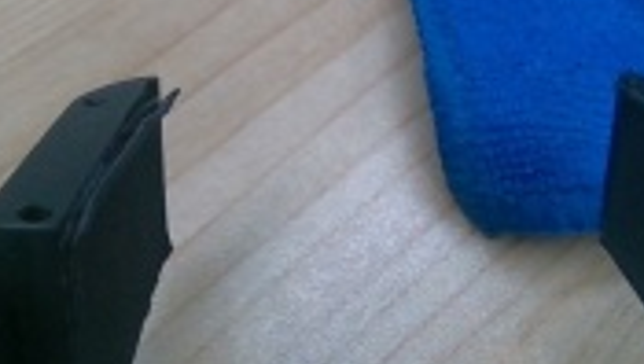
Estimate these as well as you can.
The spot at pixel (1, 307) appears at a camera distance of 7 centimeters.
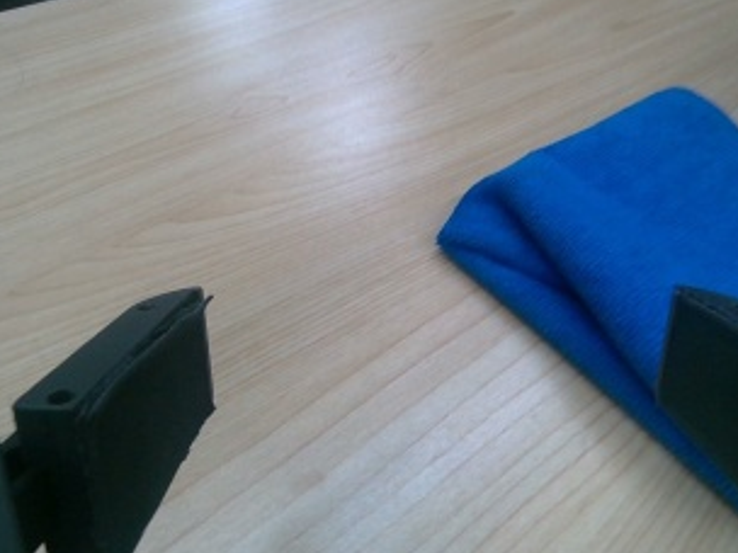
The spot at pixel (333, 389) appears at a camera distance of 17 centimeters.
